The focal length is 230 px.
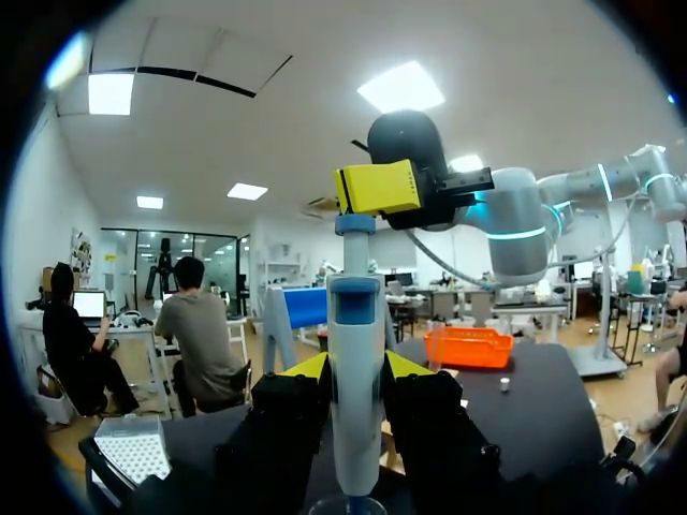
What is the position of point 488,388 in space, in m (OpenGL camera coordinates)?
(0.327, -0.294, -0.432)

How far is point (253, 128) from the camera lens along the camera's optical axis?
1.91m

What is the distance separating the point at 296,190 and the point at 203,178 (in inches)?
63.95

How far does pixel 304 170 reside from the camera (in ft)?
9.82

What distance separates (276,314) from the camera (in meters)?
0.34

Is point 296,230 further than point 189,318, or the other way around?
point 296,230

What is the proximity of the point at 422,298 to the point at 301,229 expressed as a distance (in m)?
3.61

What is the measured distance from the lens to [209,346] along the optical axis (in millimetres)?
975

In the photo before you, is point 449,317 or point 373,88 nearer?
point 373,88

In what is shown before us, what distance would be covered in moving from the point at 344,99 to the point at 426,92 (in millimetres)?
744

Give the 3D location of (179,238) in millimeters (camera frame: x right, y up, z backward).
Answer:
(-4244, 733, -4293)

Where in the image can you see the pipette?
(354, 376)

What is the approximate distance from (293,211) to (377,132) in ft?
16.05

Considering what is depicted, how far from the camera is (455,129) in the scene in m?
2.04

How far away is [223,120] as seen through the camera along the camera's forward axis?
1.66 meters

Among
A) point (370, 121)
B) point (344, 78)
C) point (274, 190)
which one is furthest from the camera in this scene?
point (274, 190)

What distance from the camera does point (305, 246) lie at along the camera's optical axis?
5.39 metres

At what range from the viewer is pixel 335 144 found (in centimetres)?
242.8
